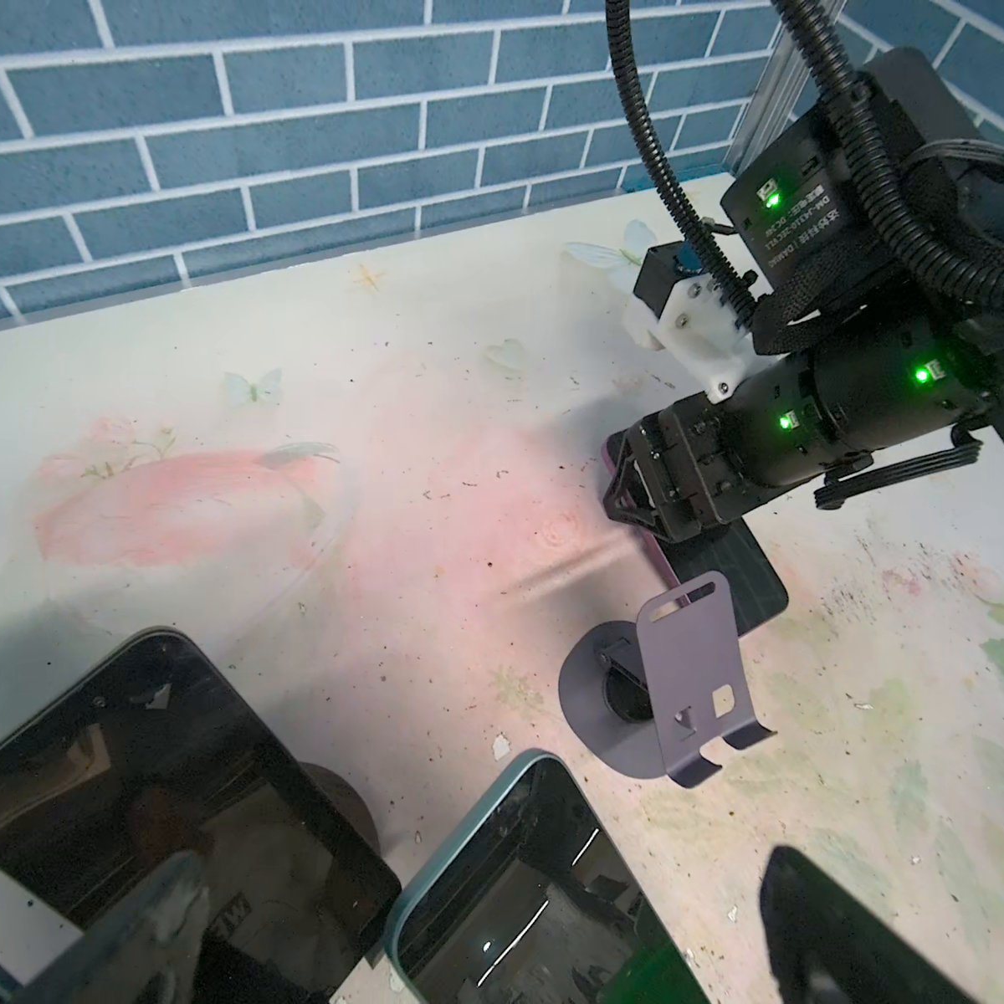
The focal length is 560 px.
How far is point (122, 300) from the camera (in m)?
0.46
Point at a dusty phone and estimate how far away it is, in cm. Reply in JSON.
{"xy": [525, 918], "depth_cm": 17.1}
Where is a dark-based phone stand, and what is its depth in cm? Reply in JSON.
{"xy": [653, 692], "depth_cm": 26.1}
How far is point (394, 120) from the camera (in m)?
0.46
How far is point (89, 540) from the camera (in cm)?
33.7
